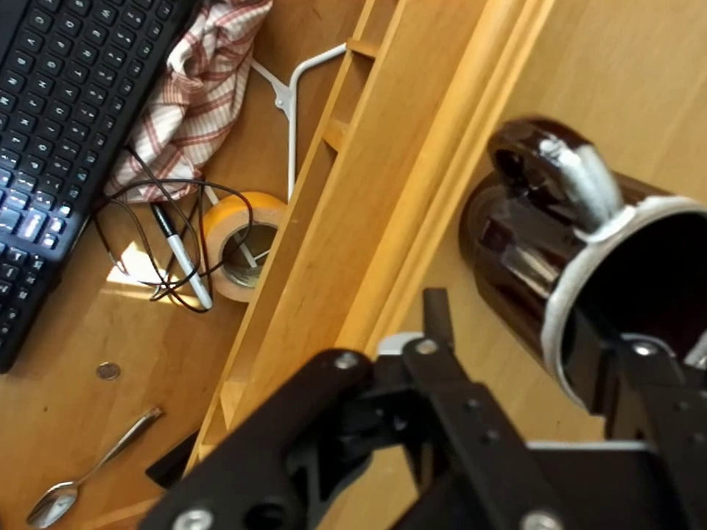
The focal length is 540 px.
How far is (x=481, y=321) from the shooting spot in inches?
10.27

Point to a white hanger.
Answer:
[289,96]

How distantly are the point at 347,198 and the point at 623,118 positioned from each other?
0.438ft

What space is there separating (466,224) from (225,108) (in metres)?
0.405

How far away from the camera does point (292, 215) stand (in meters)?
0.488

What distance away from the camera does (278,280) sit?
51.0 centimetres

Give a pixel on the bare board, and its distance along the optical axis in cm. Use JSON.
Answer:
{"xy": [650, 88], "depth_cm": 23.5}

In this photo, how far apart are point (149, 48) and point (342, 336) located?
36.5 cm

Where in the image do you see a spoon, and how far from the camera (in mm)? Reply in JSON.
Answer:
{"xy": [54, 505], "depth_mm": 721}

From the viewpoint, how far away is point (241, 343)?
1.741 feet

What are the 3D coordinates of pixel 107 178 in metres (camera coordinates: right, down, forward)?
(-0.234, -0.083, 0.543)

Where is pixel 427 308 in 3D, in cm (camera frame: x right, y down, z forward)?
(2.1, 1.2, 15.0)

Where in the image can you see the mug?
(518, 251)

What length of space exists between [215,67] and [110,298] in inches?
11.25

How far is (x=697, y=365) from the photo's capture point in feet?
0.584

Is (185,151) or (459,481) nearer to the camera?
(459,481)

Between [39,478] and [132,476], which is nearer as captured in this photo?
[39,478]

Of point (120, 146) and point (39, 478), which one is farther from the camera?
point (39, 478)

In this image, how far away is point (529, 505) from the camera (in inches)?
2.73

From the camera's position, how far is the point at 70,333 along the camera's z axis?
0.639m

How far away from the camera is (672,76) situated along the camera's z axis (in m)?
0.237
